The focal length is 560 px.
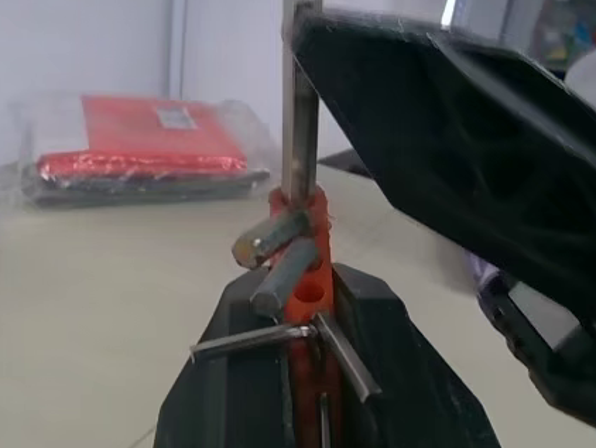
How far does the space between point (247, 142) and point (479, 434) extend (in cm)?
60.4

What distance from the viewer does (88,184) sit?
515 millimetres

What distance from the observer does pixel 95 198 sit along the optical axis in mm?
528

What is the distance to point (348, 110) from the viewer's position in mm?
71

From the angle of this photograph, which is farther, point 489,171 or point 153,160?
point 153,160

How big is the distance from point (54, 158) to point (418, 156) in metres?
0.497

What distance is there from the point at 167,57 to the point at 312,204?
3.319 ft

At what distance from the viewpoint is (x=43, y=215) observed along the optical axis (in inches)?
19.84

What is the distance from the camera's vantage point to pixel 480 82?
2.58 inches

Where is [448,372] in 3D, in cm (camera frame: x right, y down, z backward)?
(1.8, 1.8, -6.7)

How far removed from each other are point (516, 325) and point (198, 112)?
1.971 feet

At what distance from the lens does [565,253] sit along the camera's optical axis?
0.073m

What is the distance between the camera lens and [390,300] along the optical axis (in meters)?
0.077

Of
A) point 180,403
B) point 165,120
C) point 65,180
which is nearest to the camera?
point 180,403

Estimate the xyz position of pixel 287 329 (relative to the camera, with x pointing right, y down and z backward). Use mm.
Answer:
(-1, 13, -70)

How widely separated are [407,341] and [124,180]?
0.498 m

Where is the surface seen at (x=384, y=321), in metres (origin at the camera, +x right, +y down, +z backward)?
(0.011, 0.013, -0.073)

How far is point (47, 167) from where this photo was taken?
0.496m

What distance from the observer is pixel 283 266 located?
0.254 ft

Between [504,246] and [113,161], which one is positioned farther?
[113,161]

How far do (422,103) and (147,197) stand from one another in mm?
515

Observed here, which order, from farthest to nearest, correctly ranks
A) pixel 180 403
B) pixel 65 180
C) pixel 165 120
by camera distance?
pixel 165 120 > pixel 65 180 > pixel 180 403

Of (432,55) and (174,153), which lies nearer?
(432,55)
